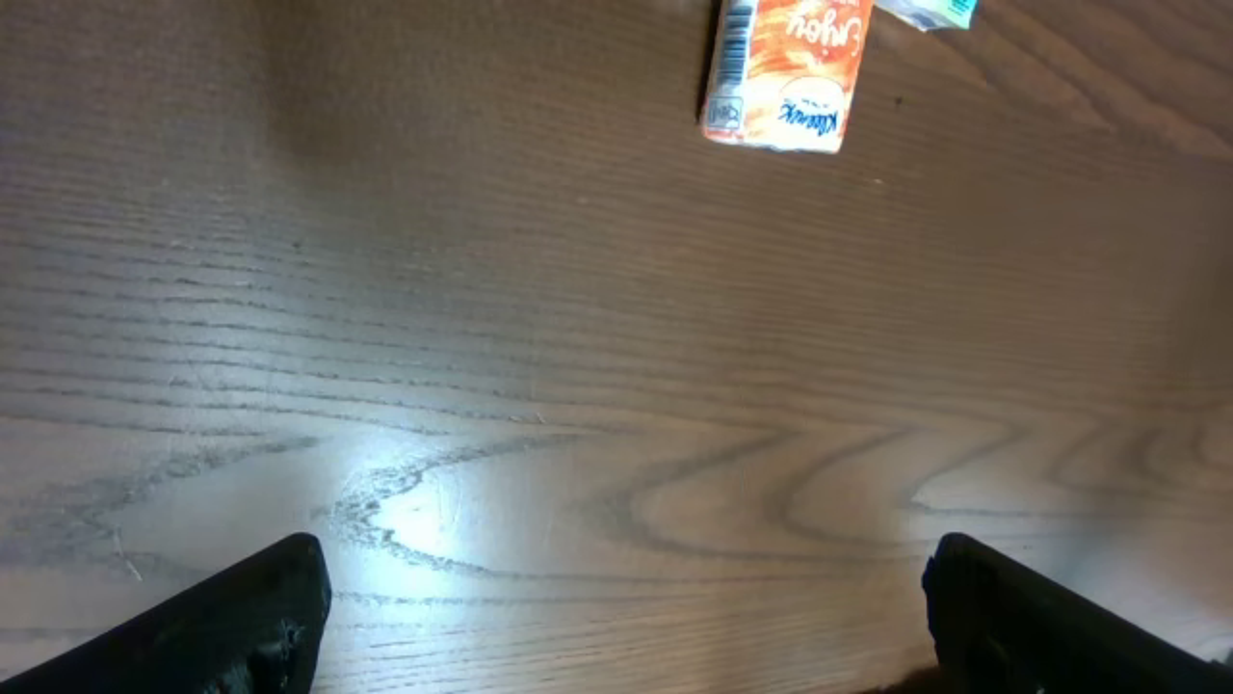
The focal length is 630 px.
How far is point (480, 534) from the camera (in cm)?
27.2
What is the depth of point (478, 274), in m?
0.236
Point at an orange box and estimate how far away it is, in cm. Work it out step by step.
Position in the image: (790, 41)
Endpoints: (716, 55), (853, 82)
Span in pixels = sqrt((853 - 716)**2 + (82 - 55)**2) = 140 px
Physical span ~ 5.2 cm
Distance from the camera = focal length * physical span / span in pixels = 630 * 5.2 / 140 = 23.4 cm
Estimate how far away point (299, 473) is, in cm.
23.2
